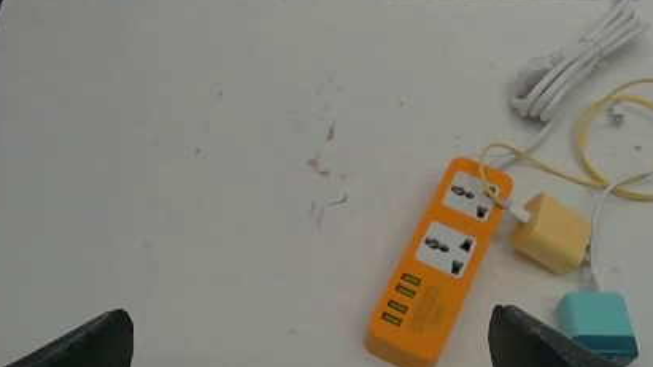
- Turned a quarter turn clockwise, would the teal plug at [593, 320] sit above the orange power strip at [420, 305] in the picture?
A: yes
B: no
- B
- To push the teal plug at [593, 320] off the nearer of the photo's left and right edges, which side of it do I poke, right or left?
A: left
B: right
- A
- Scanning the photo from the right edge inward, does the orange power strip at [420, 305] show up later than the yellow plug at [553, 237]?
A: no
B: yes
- B
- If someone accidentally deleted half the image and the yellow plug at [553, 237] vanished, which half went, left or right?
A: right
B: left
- A
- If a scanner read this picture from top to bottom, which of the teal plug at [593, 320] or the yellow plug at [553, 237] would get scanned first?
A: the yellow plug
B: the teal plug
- A
